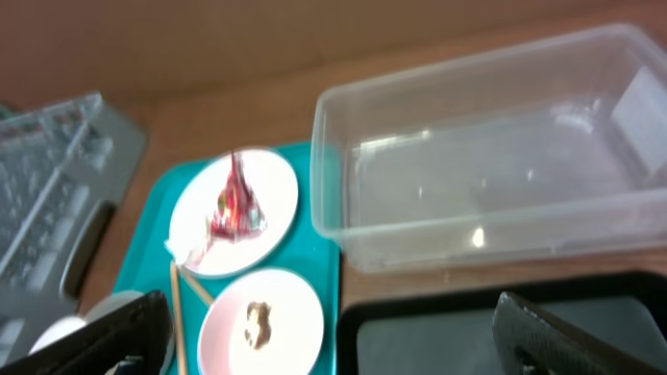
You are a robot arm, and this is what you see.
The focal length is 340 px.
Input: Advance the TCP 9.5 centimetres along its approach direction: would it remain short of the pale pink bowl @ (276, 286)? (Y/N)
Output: Y
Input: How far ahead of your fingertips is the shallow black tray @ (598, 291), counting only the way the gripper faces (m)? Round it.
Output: The gripper's remaining advance to be level with the shallow black tray @ (598, 291) is 0.16 metres.
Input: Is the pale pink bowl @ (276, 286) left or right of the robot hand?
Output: To line up with the pale pink bowl @ (276, 286), the gripper must shift left.
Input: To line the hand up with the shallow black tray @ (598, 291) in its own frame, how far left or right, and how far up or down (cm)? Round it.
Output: To line the gripper up with the shallow black tray @ (598, 291) in its own frame, it should move 23 centimetres to the right and 13 centimetres down.
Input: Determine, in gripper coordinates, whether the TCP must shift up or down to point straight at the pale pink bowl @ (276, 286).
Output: In gripper coordinates, the vertical direction toward the pale pink bowl @ (276, 286) is down.
